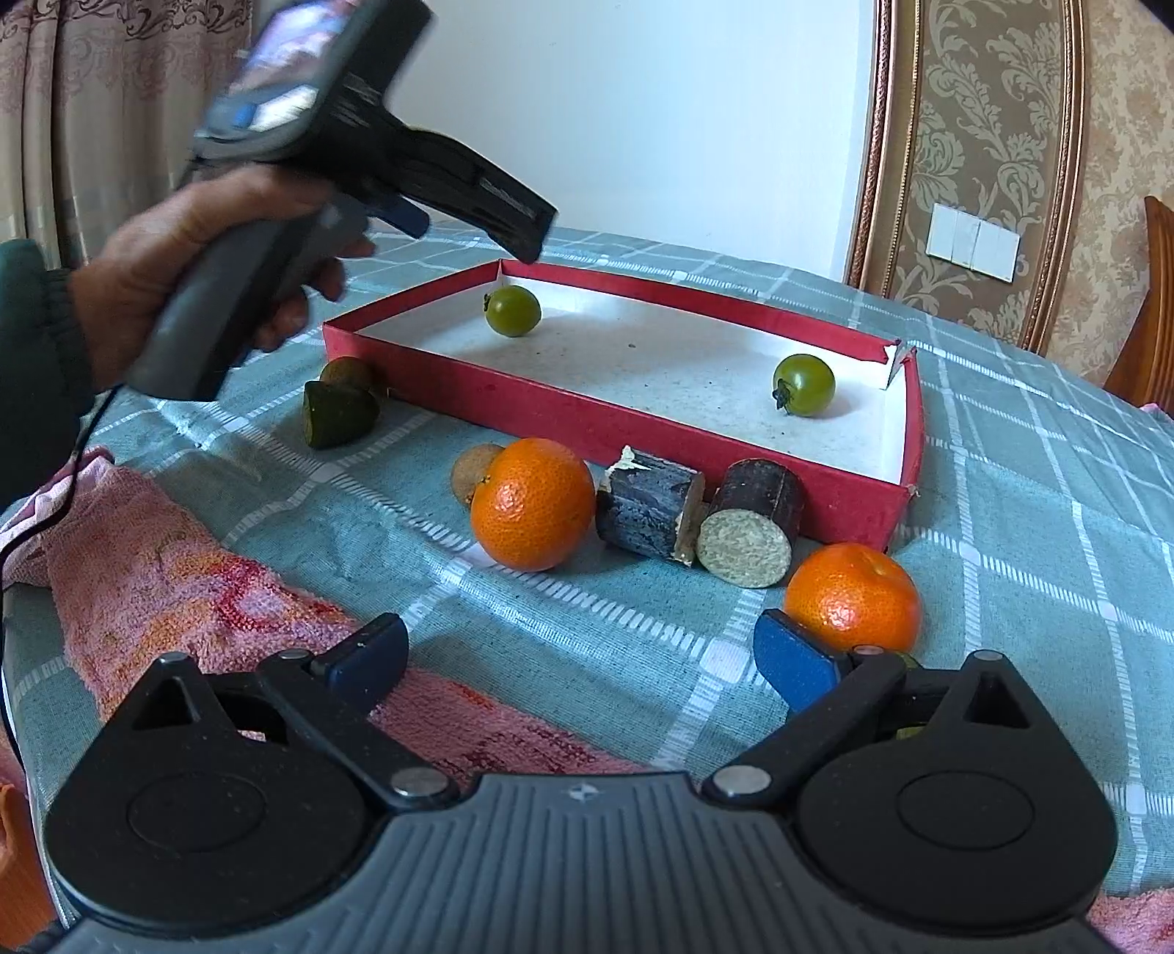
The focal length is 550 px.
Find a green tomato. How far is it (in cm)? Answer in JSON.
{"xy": [511, 310], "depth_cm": 32.1}
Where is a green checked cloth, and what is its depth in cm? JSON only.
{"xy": [1037, 531], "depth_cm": 21.1}
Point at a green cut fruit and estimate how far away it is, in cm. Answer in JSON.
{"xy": [340, 415], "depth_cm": 23.5}
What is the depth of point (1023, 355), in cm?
45.9
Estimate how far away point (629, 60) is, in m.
0.706
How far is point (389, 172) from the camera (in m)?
0.176
